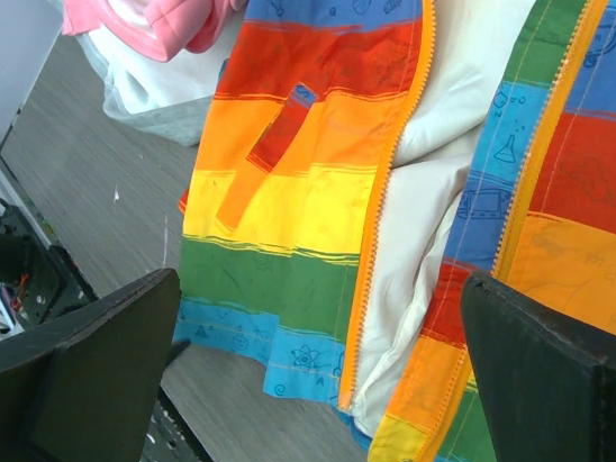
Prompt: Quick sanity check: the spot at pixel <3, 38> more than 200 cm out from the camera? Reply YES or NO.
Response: NO.

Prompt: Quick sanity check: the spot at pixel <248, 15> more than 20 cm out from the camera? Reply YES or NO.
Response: YES.

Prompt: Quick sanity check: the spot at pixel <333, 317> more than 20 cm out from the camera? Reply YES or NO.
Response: YES.

